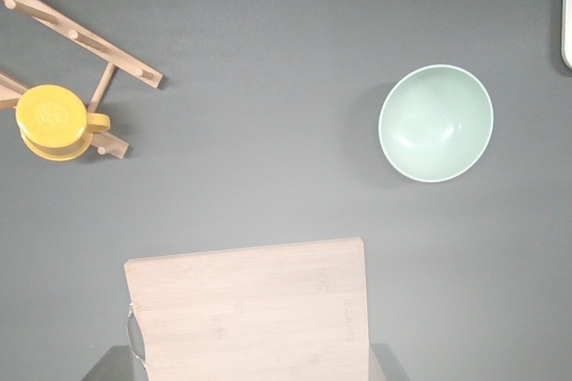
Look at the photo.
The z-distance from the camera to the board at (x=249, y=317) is 22.6 inches.
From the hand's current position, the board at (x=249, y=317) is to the left.
